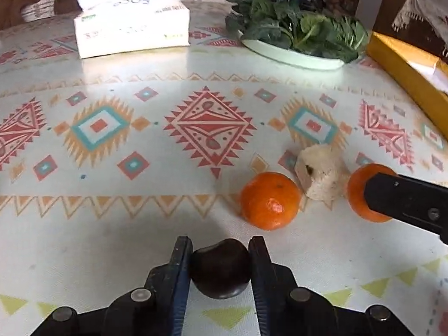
**Question:** Tell me the coordinates of the round orange mandarin in the camera's frame of reference, where the axes are x right, y up, z backward, in inches.
**Answer:** [1.0, -0.5, -5.3]

**Question:** Report the vector from the camera to the dark chestnut as three numbers in inches, with axes x right, y up, z backward.
**Answer:** [0.0, -1.6, -4.4]

